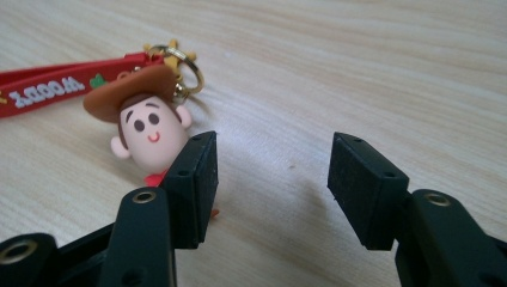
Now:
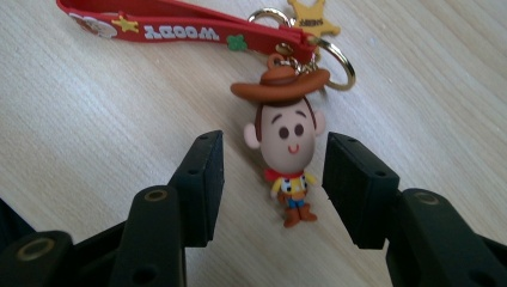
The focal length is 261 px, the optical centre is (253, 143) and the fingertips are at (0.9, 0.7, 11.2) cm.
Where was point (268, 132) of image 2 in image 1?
[127, 132]
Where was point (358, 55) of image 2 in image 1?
[219, 67]
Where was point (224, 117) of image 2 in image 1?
[104, 151]
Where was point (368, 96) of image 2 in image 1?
[238, 90]
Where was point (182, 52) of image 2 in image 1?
[59, 112]
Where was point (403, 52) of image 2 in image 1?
[257, 52]
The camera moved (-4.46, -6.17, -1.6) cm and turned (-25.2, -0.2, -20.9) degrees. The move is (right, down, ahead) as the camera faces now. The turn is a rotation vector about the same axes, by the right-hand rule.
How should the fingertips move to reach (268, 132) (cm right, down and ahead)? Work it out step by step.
Same point in image 1: (127, 132)
Lens distortion: small
Corrected for the turn = (127, 132) rotated by (25.2, 0.2, 20.9) degrees = (144, -46)
Shift in y = -46 - 132 = -178 px
Pixels from centre = -46 - 143 = -189 px
Depth = (focal length * move down - pixels from centre * move ahead) / shift = (261 * (-6.17) - (-189) * (-1.6)) / (-178) = (-1610.37 - 302.4) / (-178) = -1912.77 / (-178) = 10.7 cm
Right of the camera = (x - centre x) * depth / focal length = (268 - 253) * 10.7 / 261 = 0.6 cm
Down from the camera = (y - centre y) * depth / focal length = (132 - 143) * 10.7 / 261 = -0.5 cm
Offset = (right, down, depth) - fingertips = (0.6, -0.5, 10.7) - (0.9, 0.7, 11.2) = (-0.3, -1.2, -0.5) cm
Between the fingers? maybe
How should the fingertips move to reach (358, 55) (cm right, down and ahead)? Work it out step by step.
Same point in image 1: (219, 67)
Lens distortion: small
Corrected for the turn = (219, 67) rotated by (25.2, 0.2, 20.9) degrees = (273, -95)
Shift in y = -95 - 55 = -150 px
Pixels from centre = -95 - 143 = -238 px
Depth = (focal length * move down - pixels from centre * move ahead) / shift = (261 * (-6.17) - (-238) * (-1.6)) / (-150) = (-1610.37 - 380.8) / (-150) = -1991.17 / (-150) = 13.3 cm
Right of the camera = (x - centre x) * depth / focal length = (358 - 253) * 13.3 / 261 = 5.4 cm
Down from the camera = (y - centre y) * depth / focal length = (55 - 143) * 13.3 / 261 = -4.5 cm
Offset = (right, down, depth) - fingertips = (5.4, -4.5, 13.3) - (0.9, 0.7, 11.2) = (4.5, -5.2, 2.1) cm
Between the fingers? no
